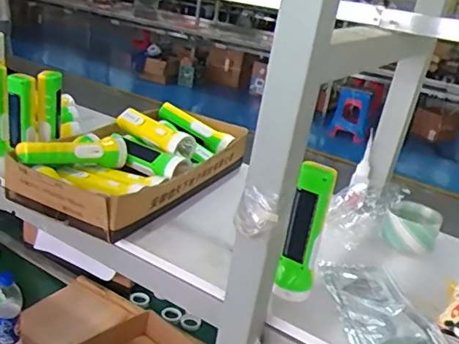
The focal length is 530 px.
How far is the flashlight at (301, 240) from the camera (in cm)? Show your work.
Opposite edges: (321, 163), (289, 300)
Real span ≈ 17.0 cm
Apparent span = sqrt((321 - 289)^2 + (300 - 163)^2) = 141 px
Depth = focal length * real span / apparent span = 530 * 17.0 / 141 = 63.9 cm
